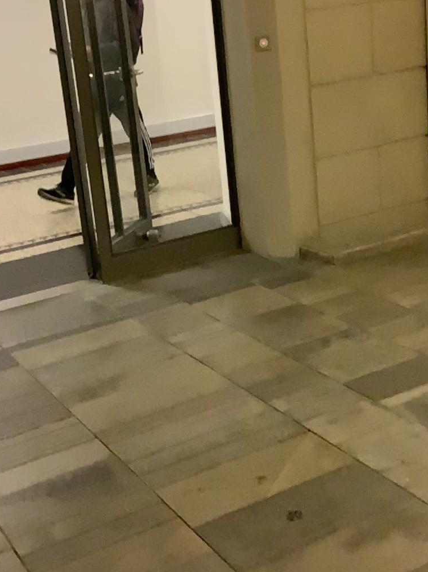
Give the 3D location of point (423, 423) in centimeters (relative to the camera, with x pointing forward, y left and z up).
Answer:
(312, -71, -46)

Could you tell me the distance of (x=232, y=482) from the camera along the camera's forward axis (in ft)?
9.41

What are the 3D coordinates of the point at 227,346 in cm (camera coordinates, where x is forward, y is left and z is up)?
(395, -6, -26)

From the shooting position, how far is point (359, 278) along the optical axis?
460 cm

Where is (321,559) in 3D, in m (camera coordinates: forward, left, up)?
(2.47, -0.28, -0.72)

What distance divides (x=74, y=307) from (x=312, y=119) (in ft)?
5.27

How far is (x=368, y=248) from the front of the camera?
4962 mm

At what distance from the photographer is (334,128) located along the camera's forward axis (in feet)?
16.1

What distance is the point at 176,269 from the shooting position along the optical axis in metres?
4.94

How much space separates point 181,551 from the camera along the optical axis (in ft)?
8.38

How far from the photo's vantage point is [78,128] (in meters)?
4.66

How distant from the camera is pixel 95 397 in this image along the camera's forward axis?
356 cm

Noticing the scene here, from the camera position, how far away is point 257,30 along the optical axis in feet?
15.3
